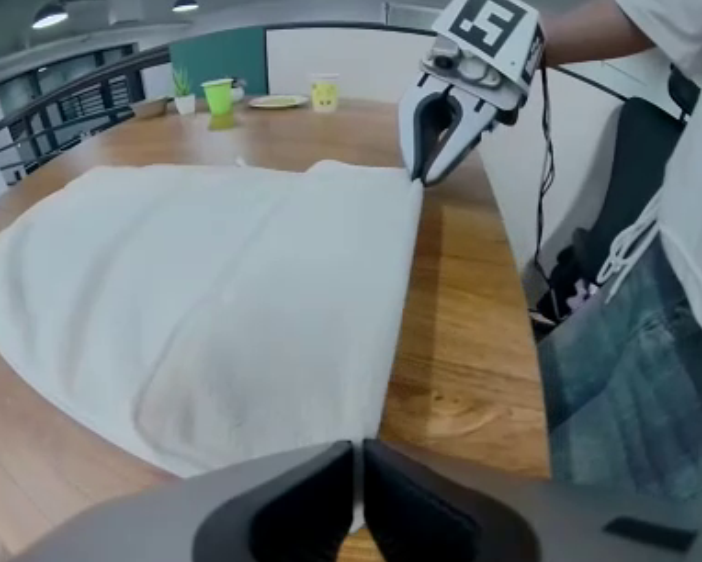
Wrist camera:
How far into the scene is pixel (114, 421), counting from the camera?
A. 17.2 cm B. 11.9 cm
B.
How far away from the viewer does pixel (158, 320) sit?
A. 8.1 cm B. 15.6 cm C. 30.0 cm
B.
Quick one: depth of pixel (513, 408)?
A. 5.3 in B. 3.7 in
A.
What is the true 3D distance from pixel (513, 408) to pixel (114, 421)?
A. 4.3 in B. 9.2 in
B.
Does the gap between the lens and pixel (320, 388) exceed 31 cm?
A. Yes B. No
B.
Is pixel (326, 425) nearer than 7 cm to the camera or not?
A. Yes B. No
B.
